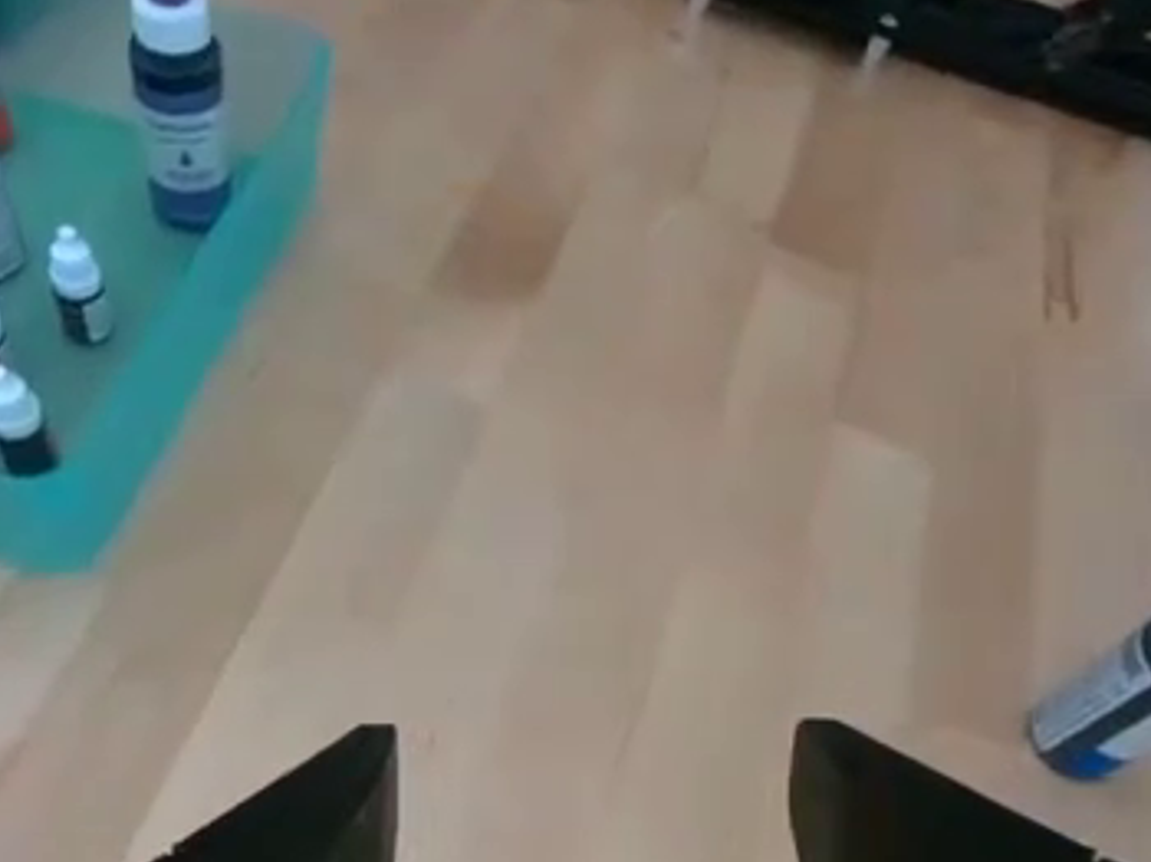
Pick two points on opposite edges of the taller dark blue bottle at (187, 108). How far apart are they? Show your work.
Physical size ≈ 3.1 cm
Endpoints: (142, 111), (221, 107)
Size in pixels = sqrt((221 - 142)^2 + (111 - 107)^2) = 79 px
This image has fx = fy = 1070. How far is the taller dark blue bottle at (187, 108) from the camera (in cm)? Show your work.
Depth = focal length * physical size / size in pixels = 1070 * 3.1 / 79 = 42.0 cm
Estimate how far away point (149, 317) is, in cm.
43.8
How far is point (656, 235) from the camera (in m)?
0.514
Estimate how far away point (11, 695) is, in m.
0.346
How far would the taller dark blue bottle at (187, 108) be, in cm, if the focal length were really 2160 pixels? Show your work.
Depth = focal length * physical size / size in pixels = 2160 * 3.1 / 79 = 84.8 cm
